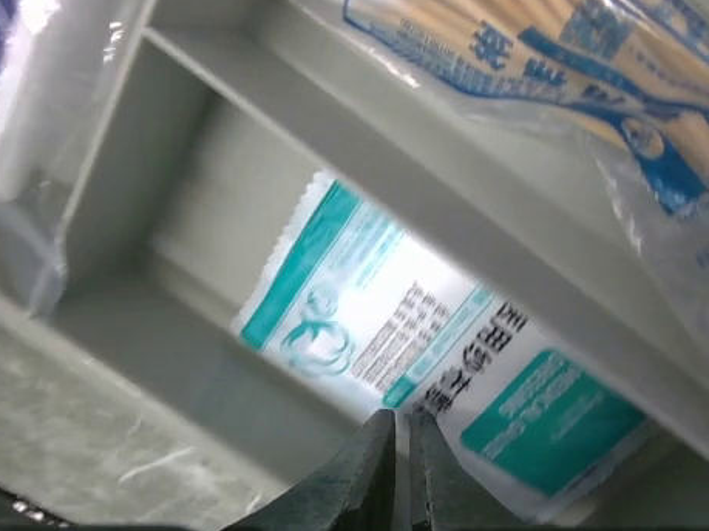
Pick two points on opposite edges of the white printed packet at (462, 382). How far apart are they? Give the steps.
Real span ≈ 10.0 cm
Edge pixels: (276, 250), (603, 481)
Span in pixels = √((603 − 276)² + (481 − 250)²) = 400 px
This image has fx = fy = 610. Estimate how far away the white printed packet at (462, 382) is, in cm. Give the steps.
Depth = focal length × real span ÷ span in pixels = 610 × 10.0 ÷ 400 = 15.2 cm
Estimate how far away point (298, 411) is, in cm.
15.4
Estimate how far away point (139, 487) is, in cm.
19.4
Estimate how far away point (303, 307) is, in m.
0.14
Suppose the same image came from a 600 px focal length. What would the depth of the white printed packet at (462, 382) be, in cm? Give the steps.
Depth = focal length × real span ÷ span in pixels = 600 × 10.0 ÷ 400 = 15.0 cm
